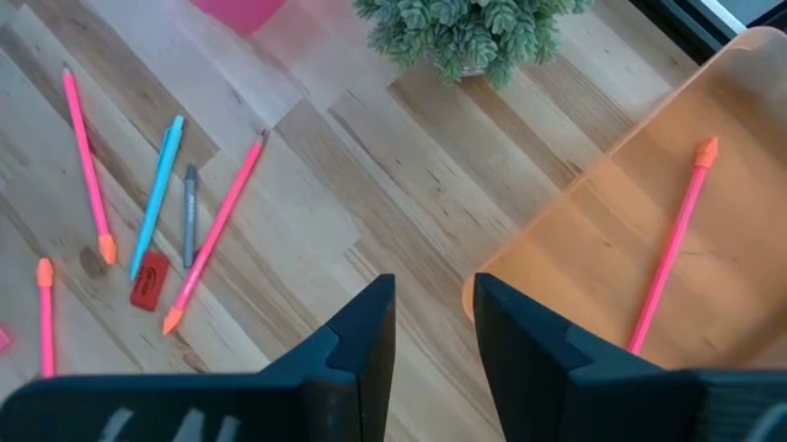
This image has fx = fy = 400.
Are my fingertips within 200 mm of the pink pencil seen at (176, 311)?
Nope.

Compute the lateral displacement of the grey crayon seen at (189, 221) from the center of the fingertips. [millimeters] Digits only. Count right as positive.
-190

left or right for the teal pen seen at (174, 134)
left

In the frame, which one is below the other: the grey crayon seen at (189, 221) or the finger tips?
The finger tips.

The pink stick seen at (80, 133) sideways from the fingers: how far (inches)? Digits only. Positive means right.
-11.6

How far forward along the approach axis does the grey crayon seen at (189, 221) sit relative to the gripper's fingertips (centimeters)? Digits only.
21.9

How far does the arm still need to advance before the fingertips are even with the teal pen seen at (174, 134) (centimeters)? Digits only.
24.6

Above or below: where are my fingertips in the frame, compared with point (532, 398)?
Above.

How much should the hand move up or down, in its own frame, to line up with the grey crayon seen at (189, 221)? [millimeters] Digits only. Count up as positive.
-63

